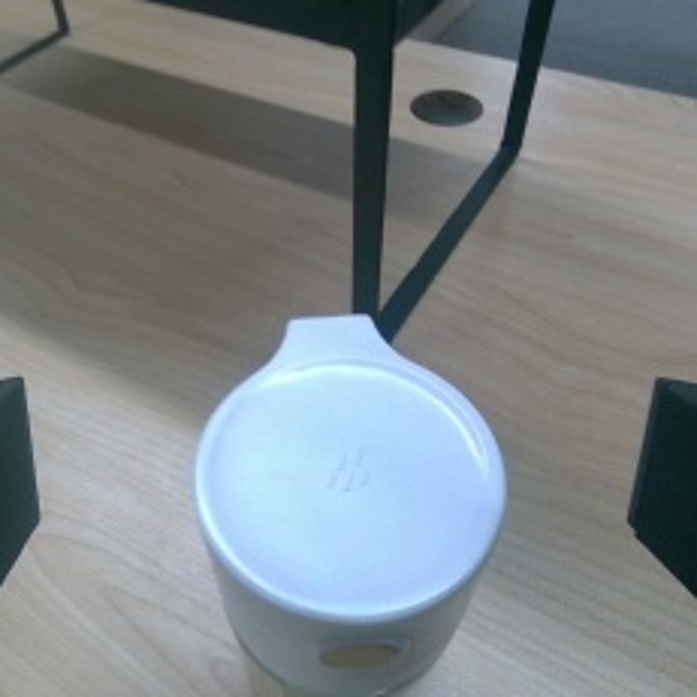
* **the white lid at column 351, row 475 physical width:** 7 cm
